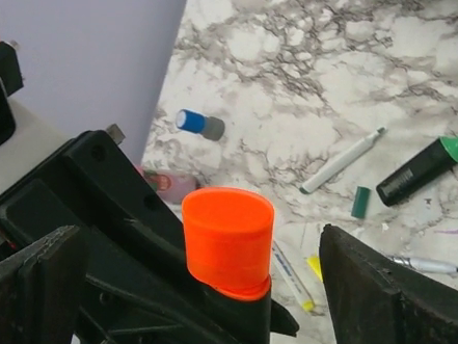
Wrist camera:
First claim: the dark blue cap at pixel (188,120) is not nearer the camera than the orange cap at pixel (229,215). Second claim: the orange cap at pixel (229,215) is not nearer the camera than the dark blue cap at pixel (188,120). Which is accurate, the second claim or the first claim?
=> The first claim.
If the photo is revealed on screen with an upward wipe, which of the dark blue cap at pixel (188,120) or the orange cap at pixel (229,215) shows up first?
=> The orange cap.
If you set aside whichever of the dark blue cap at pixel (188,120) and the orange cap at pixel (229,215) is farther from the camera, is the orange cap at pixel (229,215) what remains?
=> Yes.
